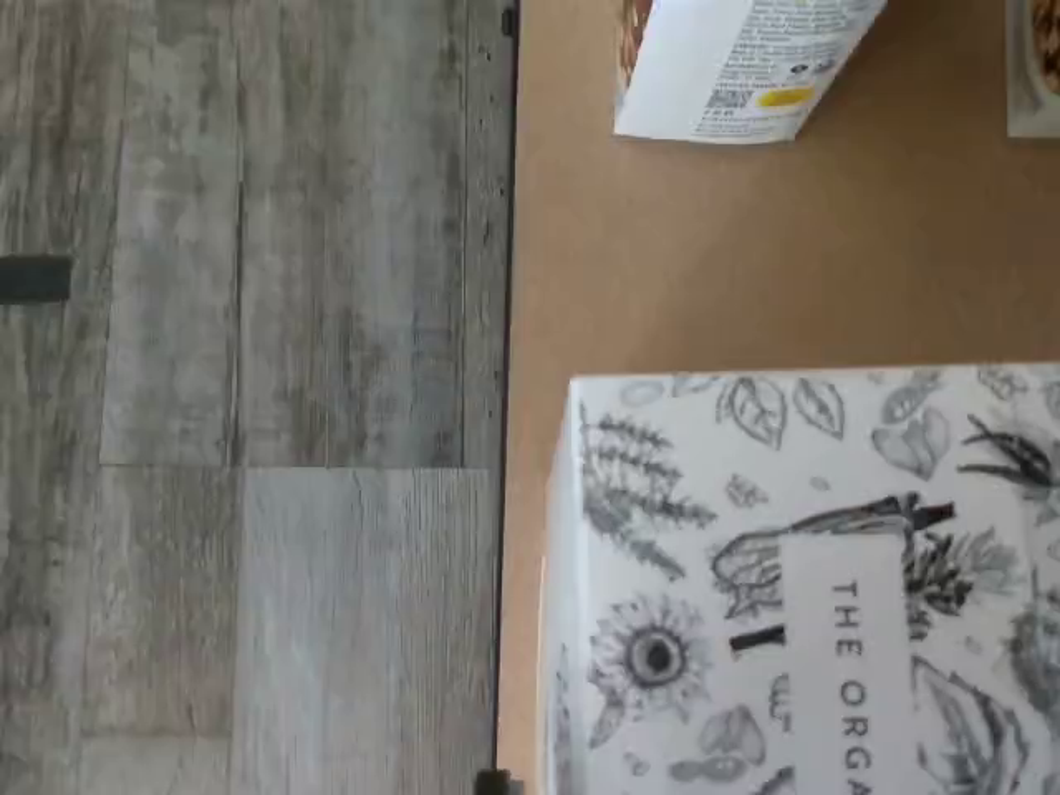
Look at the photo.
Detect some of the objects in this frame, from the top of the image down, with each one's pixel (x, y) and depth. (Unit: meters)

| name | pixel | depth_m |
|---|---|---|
| white food package | [717, 72] | 0.272 |
| white floral box | [847, 582] | 0.121 |

